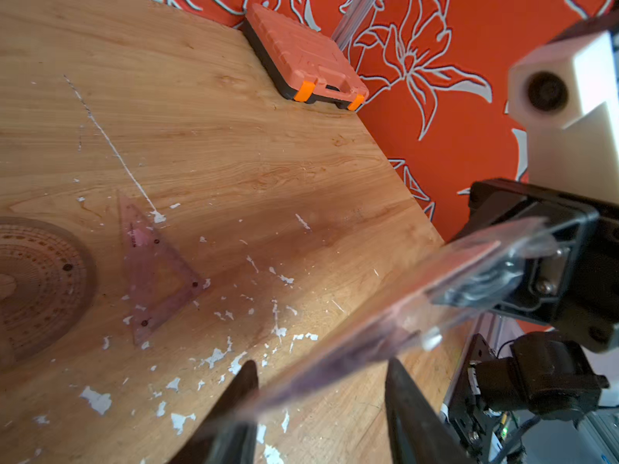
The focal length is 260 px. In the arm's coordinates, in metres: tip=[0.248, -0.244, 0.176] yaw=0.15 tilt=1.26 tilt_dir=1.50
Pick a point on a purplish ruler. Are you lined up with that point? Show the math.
Purplish ruler: at (157, 265)
Going straight down, the gripper lands at: (199, 420)
Error right in the picture: about -0.068 m
Error up in the picture: about 0.101 m
Picture right, in the arm's axes = (cos(yaw), sin(yaw)) = (cos(0.15), sin(0.15)) = (0.989, 0.149)
Picture up, in the arm's axes = (-sin(yaw), cos(yaw)) = (-0.149, 0.989)
Move = error right * picture right + error up * picture up = -0.068 * (0.989, 0.149) + 0.101 * (-0.149, 0.989) = (-0.082, 0.090) m
New position = tip + move = (0.248, -0.244) + (-0.082, 0.090) = (0.166, -0.154) m
Length of the move = sqrt((-0.082)^2 + 0.090^2) = 0.122 m
Lined up (within 0.02 m)? 0.122 >= 0.02, so no
